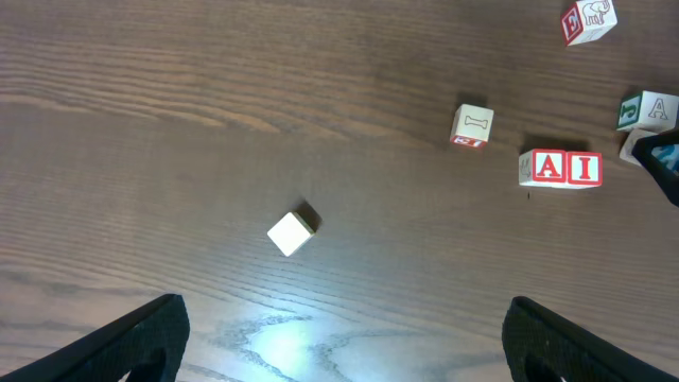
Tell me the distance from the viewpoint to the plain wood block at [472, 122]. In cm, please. 31.4 cm
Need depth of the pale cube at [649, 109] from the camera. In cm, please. 30.1 cm
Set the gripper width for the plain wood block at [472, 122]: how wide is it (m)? 0.033 m
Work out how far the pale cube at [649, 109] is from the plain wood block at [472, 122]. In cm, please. 15.3 cm
